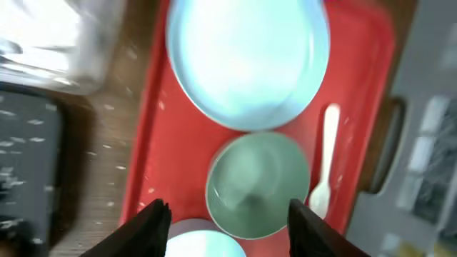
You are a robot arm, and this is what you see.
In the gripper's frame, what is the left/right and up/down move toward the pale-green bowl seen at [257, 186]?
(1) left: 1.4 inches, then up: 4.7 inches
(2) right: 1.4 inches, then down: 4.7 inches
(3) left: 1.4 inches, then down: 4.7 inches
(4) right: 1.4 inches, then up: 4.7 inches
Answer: 2
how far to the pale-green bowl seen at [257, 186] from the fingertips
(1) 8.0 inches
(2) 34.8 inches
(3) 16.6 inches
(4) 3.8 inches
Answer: 1
